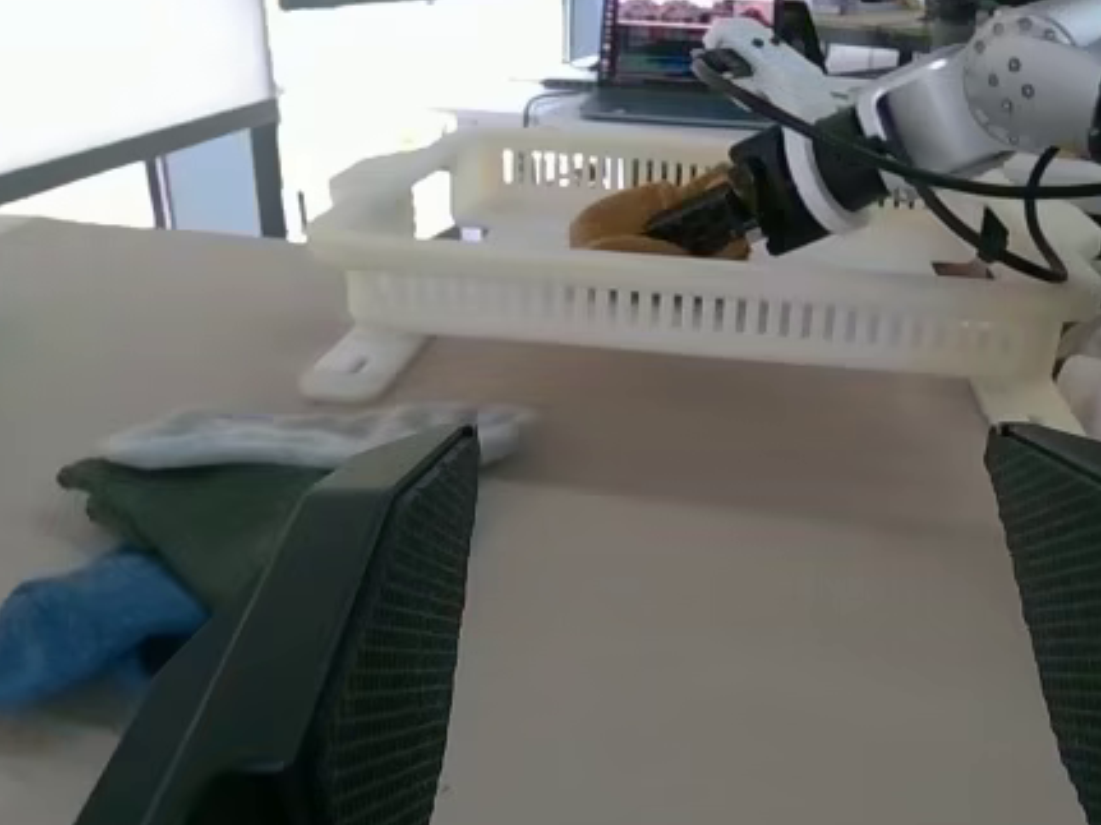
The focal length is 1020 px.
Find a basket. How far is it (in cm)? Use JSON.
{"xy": [854, 302], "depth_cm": 41.2}
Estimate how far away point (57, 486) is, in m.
0.426
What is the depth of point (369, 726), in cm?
6.7
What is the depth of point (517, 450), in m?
0.474
